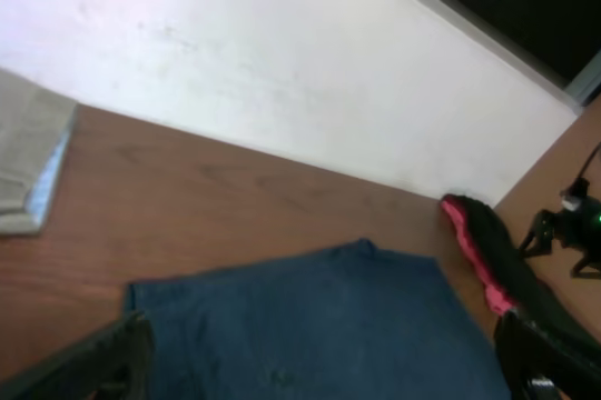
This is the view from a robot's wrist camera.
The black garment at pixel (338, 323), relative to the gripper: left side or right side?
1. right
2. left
1.
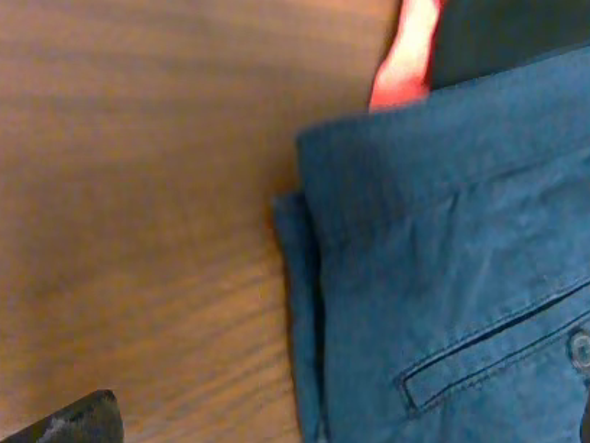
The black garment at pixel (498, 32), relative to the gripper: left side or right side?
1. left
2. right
2.
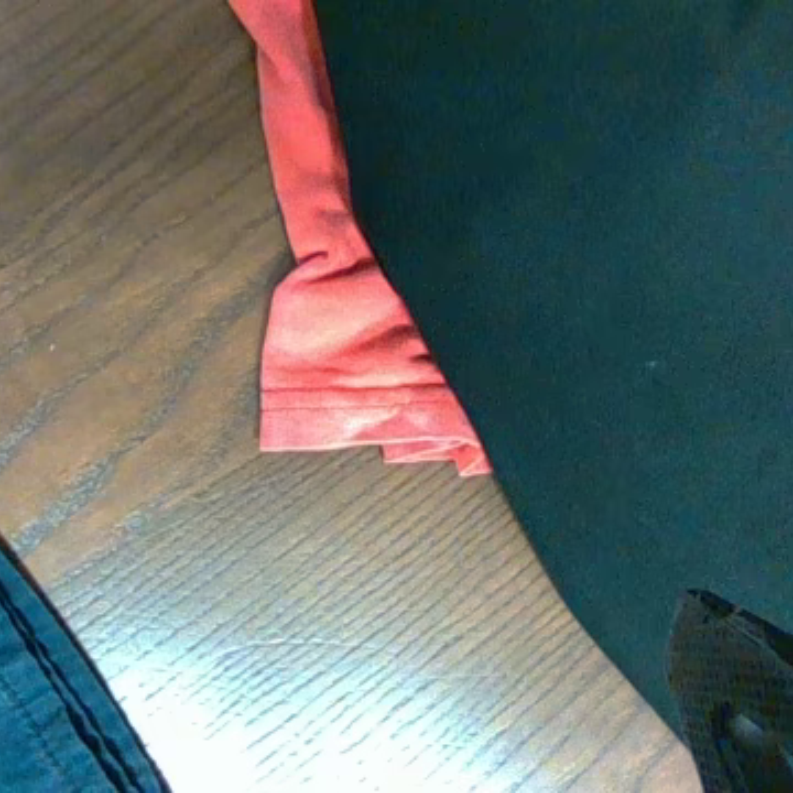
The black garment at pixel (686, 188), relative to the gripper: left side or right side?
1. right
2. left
1.
